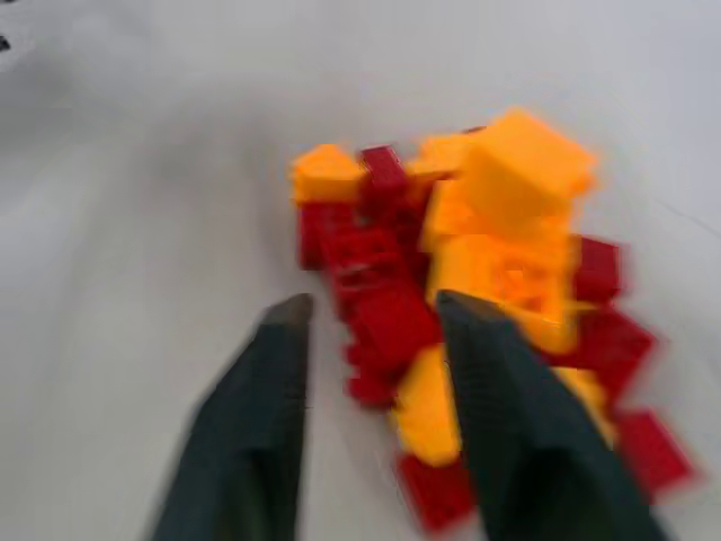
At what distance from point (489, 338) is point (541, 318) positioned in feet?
0.275

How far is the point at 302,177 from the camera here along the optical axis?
19.1 cm

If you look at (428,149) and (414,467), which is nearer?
(414,467)

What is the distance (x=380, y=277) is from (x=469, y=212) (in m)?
0.042

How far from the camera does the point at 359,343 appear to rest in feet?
0.528

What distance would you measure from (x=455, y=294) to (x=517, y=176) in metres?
0.063

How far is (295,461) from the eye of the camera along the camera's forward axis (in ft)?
0.234

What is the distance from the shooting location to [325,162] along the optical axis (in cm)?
19.6

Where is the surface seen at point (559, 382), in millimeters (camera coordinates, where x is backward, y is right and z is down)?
(-65, 30, 16)

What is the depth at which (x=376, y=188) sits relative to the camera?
0.626ft

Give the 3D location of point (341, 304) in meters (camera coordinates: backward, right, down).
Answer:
(-0.162, -0.005, 0.013)

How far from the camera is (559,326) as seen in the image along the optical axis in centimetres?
14.7

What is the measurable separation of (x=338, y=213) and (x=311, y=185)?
0.017 meters

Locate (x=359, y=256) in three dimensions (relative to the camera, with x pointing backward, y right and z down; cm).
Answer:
(-17.5, 0.2, -0.5)

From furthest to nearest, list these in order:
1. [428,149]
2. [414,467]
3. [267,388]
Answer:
[428,149], [414,467], [267,388]

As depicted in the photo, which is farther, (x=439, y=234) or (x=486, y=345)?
(x=439, y=234)

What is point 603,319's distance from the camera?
0.564 ft

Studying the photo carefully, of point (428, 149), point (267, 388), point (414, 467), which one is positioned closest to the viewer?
point (267, 388)

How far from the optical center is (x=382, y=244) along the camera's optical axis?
0.180 metres

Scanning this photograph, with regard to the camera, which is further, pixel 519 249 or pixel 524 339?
pixel 519 249

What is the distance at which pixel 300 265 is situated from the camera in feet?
0.661

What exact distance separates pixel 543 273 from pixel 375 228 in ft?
0.235

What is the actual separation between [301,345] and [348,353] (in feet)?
0.289
